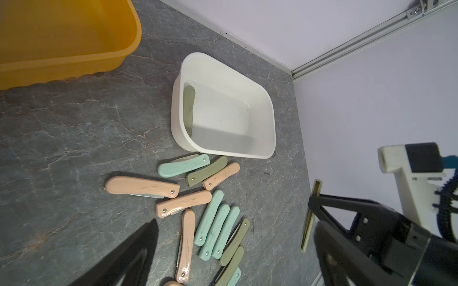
To be level with the white storage box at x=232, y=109, the gripper must still advance 0.326 m.
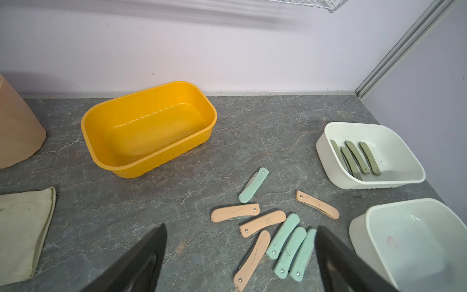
To be level with the yellow box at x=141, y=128, the gripper must still advance 0.307 m.
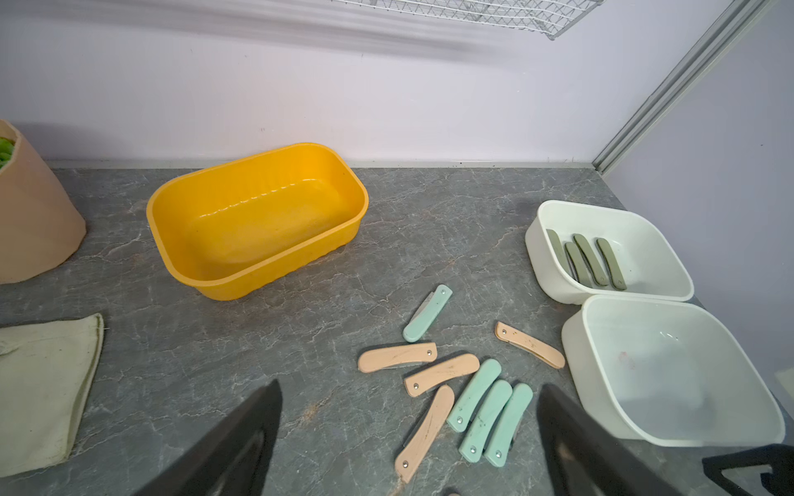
To be level with the yellow box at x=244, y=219, the gripper must still advance 0.318 m.
